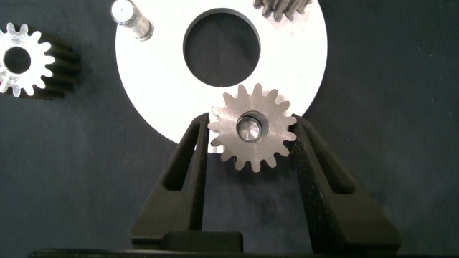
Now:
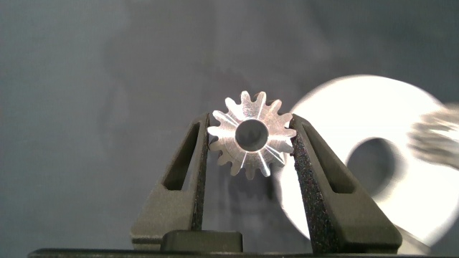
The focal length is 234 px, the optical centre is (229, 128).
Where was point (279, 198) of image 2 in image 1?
[138, 113]
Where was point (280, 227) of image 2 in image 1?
[152, 143]
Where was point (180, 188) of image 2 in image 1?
on the gripper
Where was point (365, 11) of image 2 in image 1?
out of view
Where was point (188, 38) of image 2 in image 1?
out of view
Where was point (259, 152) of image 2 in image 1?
moved
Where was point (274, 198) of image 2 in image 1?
[133, 116]
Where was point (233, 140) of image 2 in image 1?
moved
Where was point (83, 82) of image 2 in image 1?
out of view
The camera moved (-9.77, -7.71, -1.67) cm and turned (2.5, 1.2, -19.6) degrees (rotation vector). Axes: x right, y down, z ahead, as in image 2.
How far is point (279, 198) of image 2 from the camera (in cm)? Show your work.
Same point in image 1: (138, 113)
Lens distortion: small
With the camera's turn undone = (138, 113) rotated by (-2.5, -1.2, 19.6) degrees = (141, 92)
Shift in x = 141 - 279 = -138 px
Pixels from centre = 141 - 229 = -88 px
Depth = (focal length · move right - pixels from centre · move ahead) / shift = (234 · (-9.77) - (-88) · (-1.67)) / (-138) = (-2286.18 - 146.96) / (-138) = -2433.14 / (-138) = 17.6 cm
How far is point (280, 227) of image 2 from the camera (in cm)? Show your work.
Same point in image 1: (152, 143)
Lens distortion: small
With the camera's turn undone = (152, 143) rotated by (-2.5, -1.2, 19.6) degrees = (144, 125)
Shift in x = 144 - 280 = -136 px
Pixels from centre = 144 - 229 = -85 px
Depth = (focal length · move right - pixels from centre · move ahead) / shift = (234 · (-9.77) - (-85) · (-1.67)) / (-136) = (-2286.18 - 141.95) / (-136) = -2428.13 / (-136) = 17.9 cm
